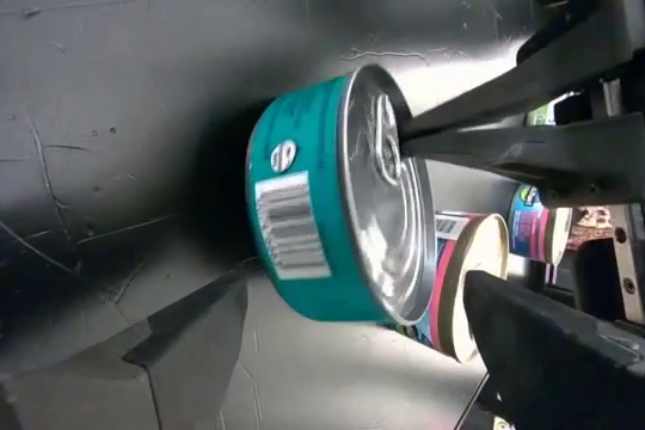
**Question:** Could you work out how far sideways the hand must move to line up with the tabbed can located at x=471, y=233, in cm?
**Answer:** right 6.5 cm

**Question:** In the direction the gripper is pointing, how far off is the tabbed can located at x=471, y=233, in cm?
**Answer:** 8.5 cm

